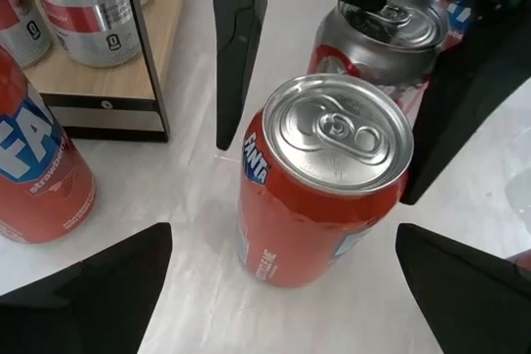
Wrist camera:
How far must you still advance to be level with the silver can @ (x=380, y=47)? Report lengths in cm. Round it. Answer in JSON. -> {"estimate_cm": 6}
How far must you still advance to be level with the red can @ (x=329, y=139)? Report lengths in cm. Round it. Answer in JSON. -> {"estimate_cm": 1}
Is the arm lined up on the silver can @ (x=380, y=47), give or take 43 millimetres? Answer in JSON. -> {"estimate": false}
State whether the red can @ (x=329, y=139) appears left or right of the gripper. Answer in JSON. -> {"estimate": "right"}
